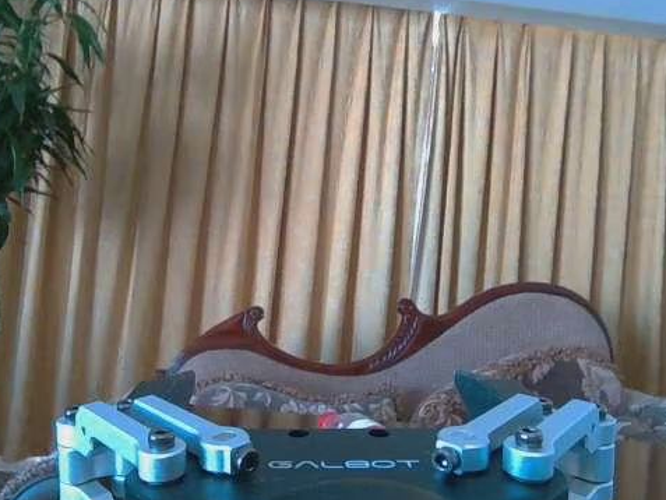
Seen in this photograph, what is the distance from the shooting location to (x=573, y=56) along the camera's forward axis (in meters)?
2.806

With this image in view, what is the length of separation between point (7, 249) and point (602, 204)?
2.822m

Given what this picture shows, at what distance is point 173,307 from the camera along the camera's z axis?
8.208 ft

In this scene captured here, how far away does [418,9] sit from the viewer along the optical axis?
2.686m

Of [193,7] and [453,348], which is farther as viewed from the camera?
[193,7]

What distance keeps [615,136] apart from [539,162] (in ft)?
1.332

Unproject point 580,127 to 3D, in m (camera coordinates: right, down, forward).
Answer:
(1.216, -0.603, 2.788)

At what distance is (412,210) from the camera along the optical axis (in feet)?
8.636

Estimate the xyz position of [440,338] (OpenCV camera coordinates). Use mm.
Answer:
(398, 331, 2075)

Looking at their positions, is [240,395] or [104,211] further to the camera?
[104,211]

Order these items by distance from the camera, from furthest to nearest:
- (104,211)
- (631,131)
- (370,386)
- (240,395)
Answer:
(631,131), (104,211), (370,386), (240,395)

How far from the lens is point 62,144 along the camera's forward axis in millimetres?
1959

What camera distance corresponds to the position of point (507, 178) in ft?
8.999

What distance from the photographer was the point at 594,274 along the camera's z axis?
2.753m

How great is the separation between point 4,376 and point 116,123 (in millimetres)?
1257

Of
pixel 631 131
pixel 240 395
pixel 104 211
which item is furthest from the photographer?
pixel 631 131

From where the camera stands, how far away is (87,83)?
97.23 inches

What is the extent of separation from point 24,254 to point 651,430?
2495mm

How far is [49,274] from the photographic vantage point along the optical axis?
243.5 cm

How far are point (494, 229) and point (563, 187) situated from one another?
412 millimetres

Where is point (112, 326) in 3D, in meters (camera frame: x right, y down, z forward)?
(-1.025, 0.354, 2.488)

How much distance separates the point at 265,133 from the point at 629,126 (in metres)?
1.799
